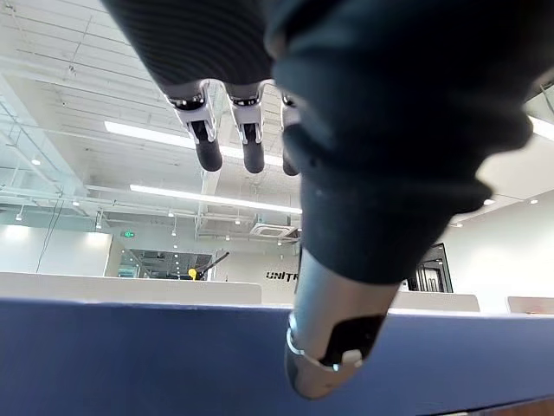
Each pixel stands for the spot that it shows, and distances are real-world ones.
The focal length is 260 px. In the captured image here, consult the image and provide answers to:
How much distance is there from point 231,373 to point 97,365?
0.045m

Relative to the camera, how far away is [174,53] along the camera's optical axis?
6.2cm

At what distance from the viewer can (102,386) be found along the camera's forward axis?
3.39 inches

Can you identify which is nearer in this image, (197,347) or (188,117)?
(197,347)

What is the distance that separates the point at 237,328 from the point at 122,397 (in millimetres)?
41

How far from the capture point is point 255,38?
0.063 m

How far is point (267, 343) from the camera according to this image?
10.2cm

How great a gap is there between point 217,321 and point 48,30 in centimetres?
273.0

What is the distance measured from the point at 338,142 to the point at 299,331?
6.1 centimetres

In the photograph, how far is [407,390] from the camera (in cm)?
10.2

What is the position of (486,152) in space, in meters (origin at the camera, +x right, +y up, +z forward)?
(0.037, 0.012, 0.049)

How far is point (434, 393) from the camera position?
3.21 inches

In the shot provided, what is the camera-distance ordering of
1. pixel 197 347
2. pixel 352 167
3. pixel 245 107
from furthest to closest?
pixel 245 107
pixel 197 347
pixel 352 167

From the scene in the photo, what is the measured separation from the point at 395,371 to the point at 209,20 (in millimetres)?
125

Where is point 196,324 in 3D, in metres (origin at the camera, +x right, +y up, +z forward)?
(-0.032, -0.039, 0.095)

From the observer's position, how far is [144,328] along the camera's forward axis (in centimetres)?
9.0

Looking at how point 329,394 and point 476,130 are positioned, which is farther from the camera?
point 329,394

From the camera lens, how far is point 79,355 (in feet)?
0.290

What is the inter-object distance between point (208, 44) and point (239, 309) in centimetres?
8.9

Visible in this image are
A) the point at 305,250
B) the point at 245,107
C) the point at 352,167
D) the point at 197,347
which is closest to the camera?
the point at 352,167

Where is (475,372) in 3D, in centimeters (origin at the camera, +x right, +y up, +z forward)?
(6.4, -5.3, 8.9)

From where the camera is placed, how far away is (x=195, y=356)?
0.092 m

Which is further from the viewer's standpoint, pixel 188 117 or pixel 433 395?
pixel 188 117
